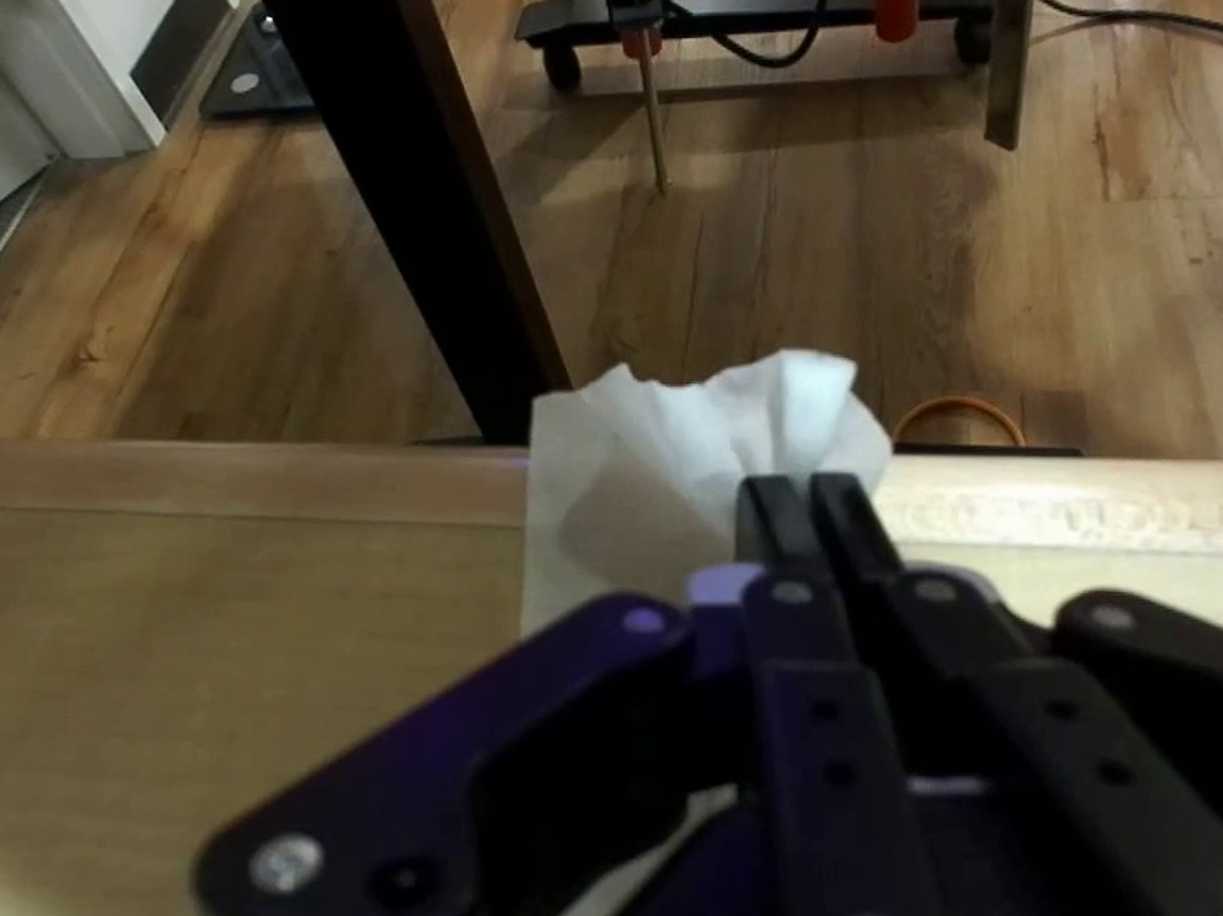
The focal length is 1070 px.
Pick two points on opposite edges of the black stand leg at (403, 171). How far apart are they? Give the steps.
Actual size: about 8.9 cm
Opposite edges: (360, 193), (481, 133)
Apparent size = sqrt((481 - 360)^2 + (193 - 133)^2) = 135 px
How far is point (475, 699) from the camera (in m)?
0.11
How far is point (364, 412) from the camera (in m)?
1.25
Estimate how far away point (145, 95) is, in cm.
160.9
